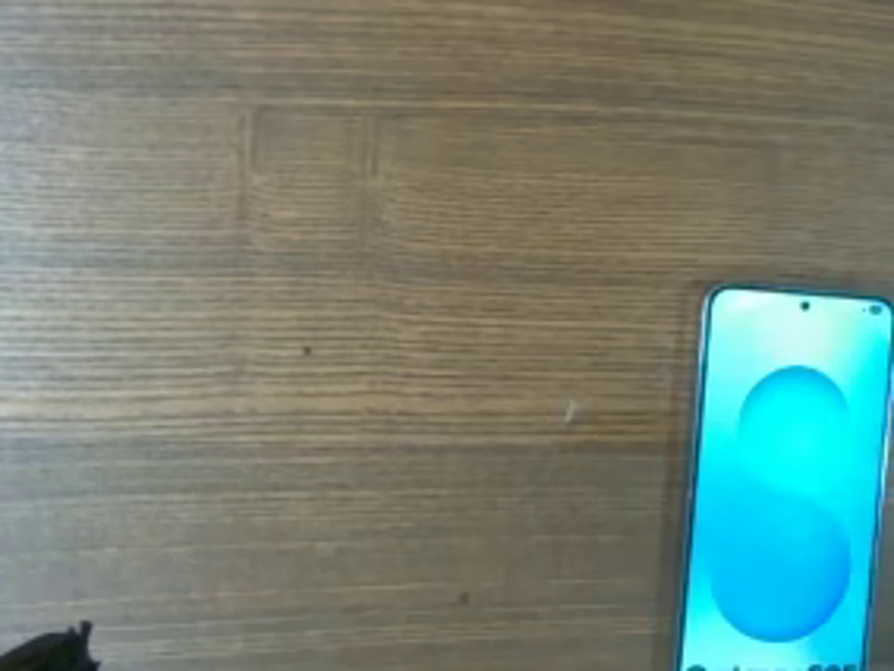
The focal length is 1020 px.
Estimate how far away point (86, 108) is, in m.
0.30
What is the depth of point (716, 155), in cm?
34.5
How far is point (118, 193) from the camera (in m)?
0.30
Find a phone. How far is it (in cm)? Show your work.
Position in the image: (797, 370)
Opposite edges: (691, 496), (880, 511)
Apparent size = √((880 − 691)² + (511 − 496)²) = 190 px
True size ≈ 6.8 cm
Depth = focal length × true size / apparent size = 1020 × 6.8 / 190 = 36.5 cm
